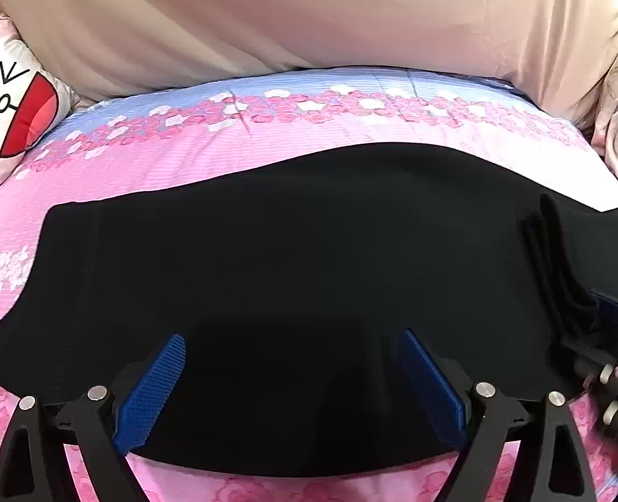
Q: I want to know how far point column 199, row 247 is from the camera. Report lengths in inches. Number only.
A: 7.1
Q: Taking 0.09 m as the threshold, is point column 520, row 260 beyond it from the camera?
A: yep
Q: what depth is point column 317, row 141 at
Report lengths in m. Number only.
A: 0.298
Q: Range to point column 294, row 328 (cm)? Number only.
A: 15.1
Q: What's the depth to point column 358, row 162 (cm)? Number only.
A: 22.9
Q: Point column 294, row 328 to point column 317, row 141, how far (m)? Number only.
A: 0.219
